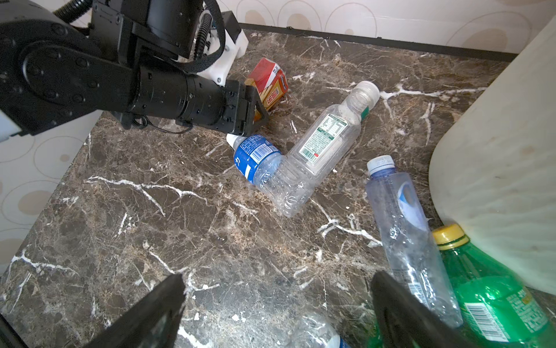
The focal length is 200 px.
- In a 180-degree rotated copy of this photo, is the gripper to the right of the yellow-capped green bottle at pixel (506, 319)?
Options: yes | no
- yes
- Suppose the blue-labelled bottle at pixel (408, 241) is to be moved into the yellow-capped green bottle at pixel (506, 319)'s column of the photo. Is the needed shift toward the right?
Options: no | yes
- yes
